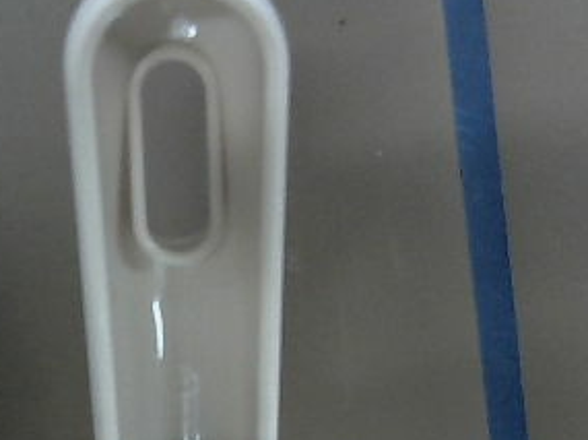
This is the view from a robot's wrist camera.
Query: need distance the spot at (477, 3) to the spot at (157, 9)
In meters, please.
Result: 0.076
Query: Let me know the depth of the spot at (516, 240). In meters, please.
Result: 0.245
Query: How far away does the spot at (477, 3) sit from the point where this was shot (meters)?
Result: 0.235
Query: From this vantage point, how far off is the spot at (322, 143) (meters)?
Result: 0.234
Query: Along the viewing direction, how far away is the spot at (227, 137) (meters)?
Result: 0.230
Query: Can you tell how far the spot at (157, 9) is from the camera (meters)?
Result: 0.224
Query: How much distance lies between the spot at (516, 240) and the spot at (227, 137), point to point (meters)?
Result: 0.076
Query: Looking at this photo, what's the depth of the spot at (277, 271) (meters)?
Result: 0.237
